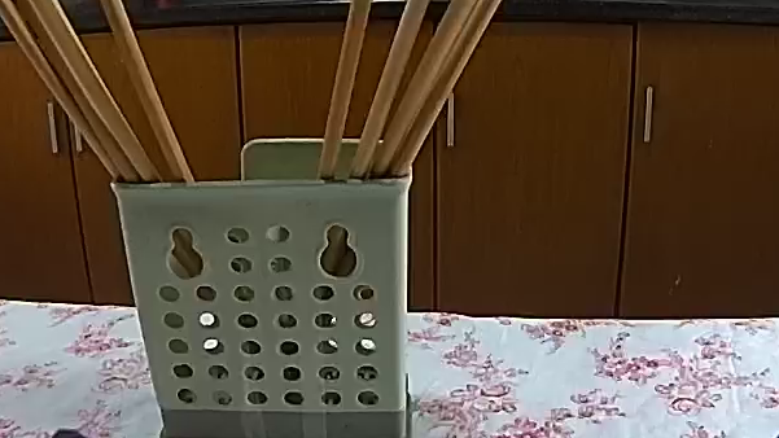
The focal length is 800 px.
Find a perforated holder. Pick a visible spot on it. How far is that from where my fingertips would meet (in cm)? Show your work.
Where the fingertips would meet: pixel (444, 437), depth ≈ 12.9 cm
Perforated holder: pixel (271, 276), depth ≈ 34.8 cm
Ahead = object depth - fingertip depth = 34.8 - 12.9 = 21.9 cm
Right of the fingertips ≈ -7.5 cm
Down from the fingertips ≈ -1.1 cm
Straight-line distance = √(ahead² + right² + down²) = √(21.9² + (-7.5)² + (-1.1)²) = 23.2 cm
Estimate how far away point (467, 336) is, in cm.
50.2
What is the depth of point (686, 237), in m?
1.584
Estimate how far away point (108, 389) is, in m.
0.427
